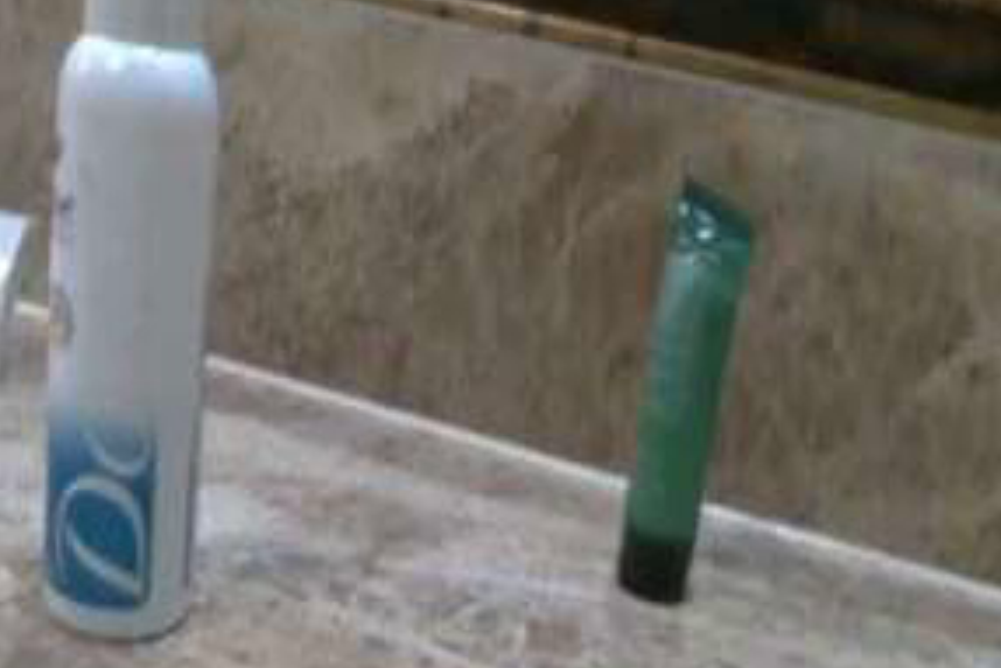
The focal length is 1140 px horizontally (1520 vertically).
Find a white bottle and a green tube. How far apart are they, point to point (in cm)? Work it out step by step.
White bottle: at (138, 99), depth ~ 26.5 cm
Green tube: at (715, 243), depth ~ 34.9 cm
Offset across the image ~ 15.3 cm
Depth offset = 34.9 - 26.5 = 8.4 cm
Distance = sqrt(offset across the image**2 + depth offset**2) = sqrt(15.3**2 + 8.4**2) = 17.5 cm
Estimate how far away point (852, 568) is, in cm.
42.8
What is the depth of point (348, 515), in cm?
38.9
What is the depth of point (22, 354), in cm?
45.7
